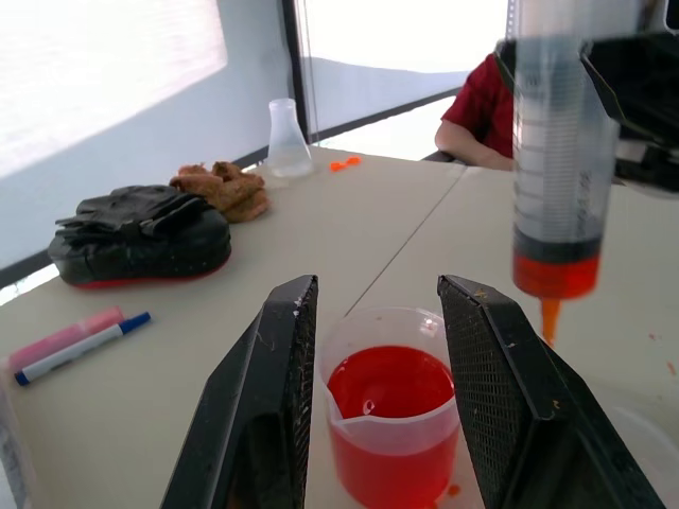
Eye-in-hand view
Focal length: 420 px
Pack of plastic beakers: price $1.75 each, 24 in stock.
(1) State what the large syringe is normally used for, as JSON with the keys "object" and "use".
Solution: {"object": "syringe", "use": "drawing up and dispensing measured amounts of liquid"}
(2) nearer the camera? the point at column 392, row 408 or pixel column 224, row 238
Solution: the point at column 392, row 408
(3) How far away from the viewer does the barrel at column 558, row 159 sit? Round it.
Solution: around 0.17 m
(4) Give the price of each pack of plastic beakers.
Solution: $1.75
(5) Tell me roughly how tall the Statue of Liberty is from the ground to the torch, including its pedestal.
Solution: The Statue of Liberty is about 93 metres tall from the ground to the torch.
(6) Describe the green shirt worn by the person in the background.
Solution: The shirt is red, not green.
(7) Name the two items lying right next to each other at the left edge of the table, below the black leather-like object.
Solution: a pink marker and a white marker with a blue cap
